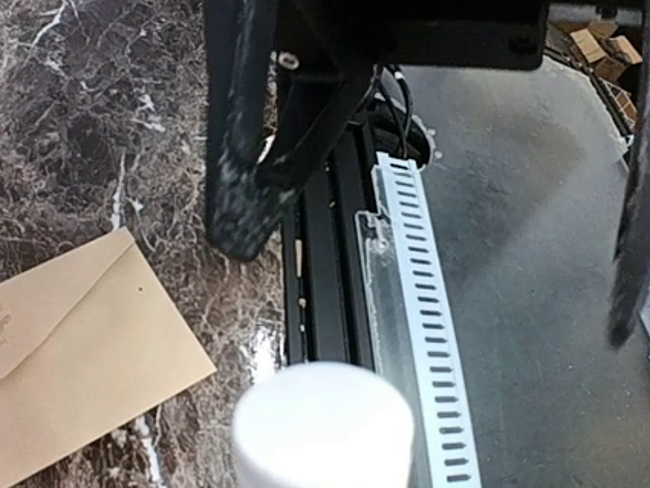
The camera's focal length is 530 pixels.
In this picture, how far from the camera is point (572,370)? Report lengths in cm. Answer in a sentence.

Judging by eye, point (572,370) is 39.3 cm from the camera.

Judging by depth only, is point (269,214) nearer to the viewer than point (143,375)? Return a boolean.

true

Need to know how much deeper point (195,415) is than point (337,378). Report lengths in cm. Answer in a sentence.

Measured from the camera, point (195,415) sits behind point (337,378) by 20.6 cm.

